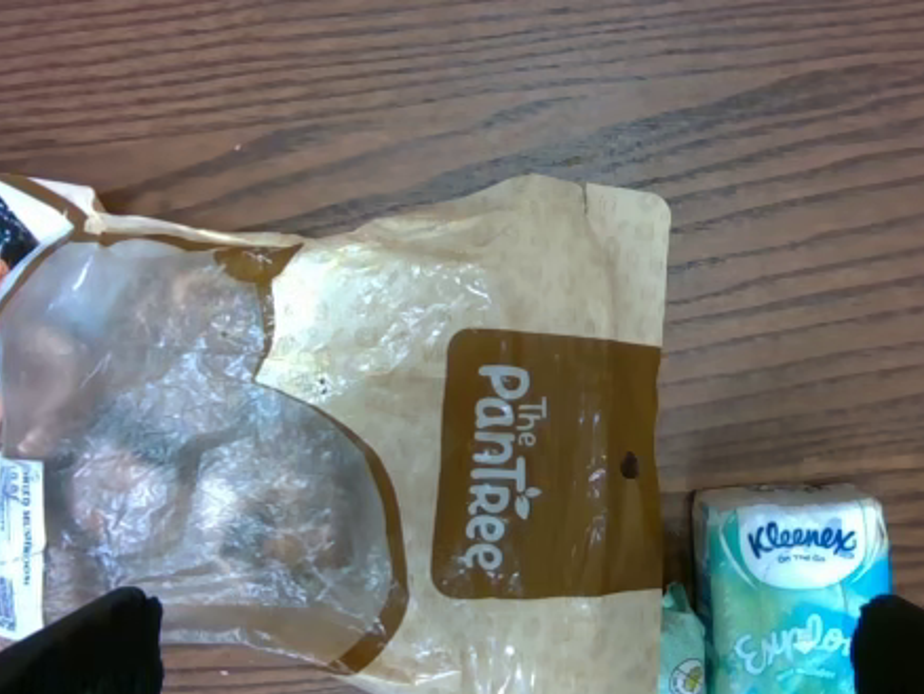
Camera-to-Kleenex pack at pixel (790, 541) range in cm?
19.3
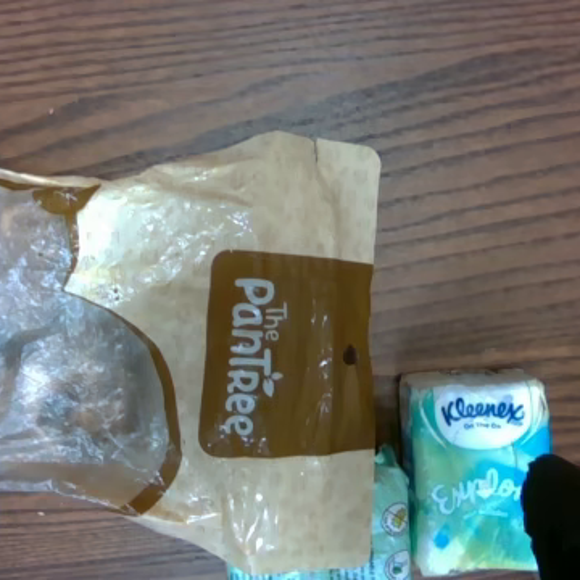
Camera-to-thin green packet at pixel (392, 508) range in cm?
19.5
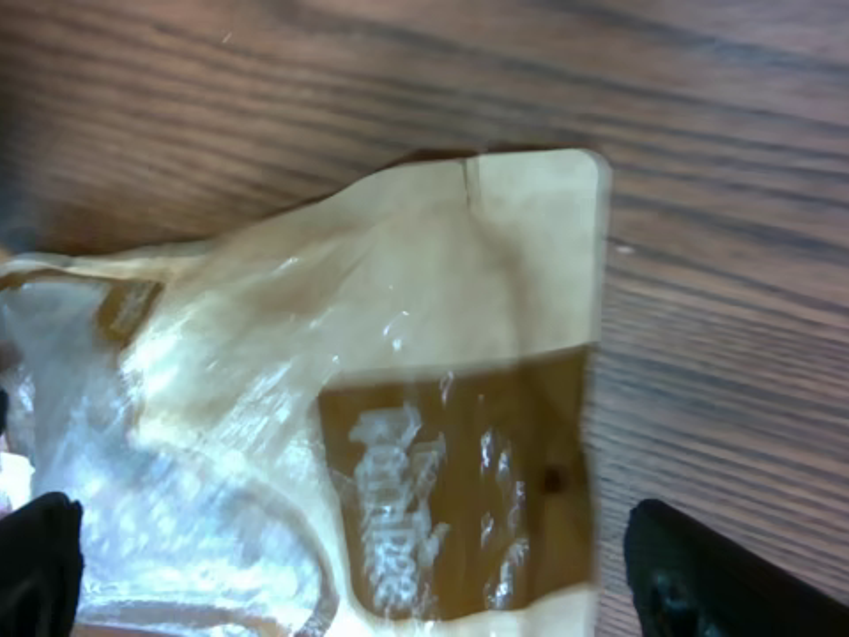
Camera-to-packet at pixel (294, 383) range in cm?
15.5
